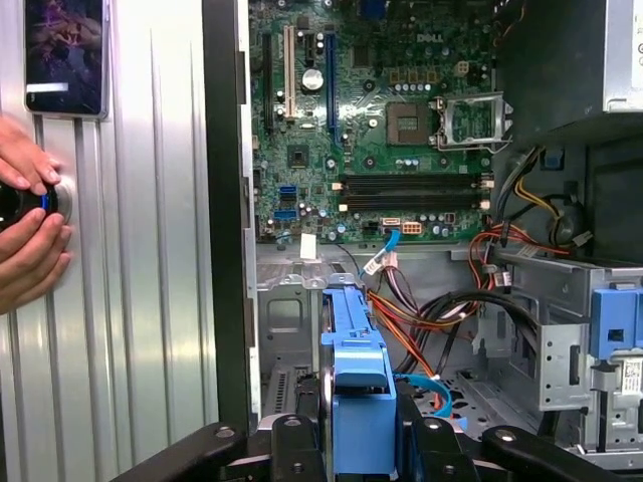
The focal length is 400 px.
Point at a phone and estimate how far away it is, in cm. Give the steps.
Position in the image: (65, 54)
Edge pixels: (25, 58), (102, 58)
Size in the image = 102 - 25 = 77 px
Real size ≈ 7.4 cm
Depth = focal length × real size / size in the image = 400 × 7.4 / 77 = 38.4 cm
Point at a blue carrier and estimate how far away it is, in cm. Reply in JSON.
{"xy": [358, 376], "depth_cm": 12.9}
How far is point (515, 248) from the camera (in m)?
0.373
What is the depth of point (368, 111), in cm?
39.5
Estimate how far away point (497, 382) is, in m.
0.405
